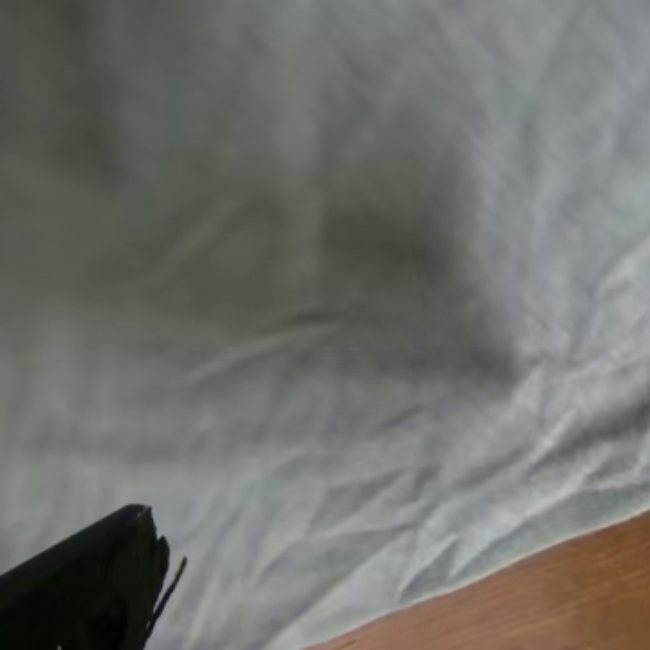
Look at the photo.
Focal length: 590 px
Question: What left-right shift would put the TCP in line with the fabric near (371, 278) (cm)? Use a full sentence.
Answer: The side-to-side move that centers the gripper on the fabric is 0.8 centimetres left.

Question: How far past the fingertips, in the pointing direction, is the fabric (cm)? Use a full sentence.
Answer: For the fingertips to be even with the fabric, the arm must advance 4.7 centimetres.

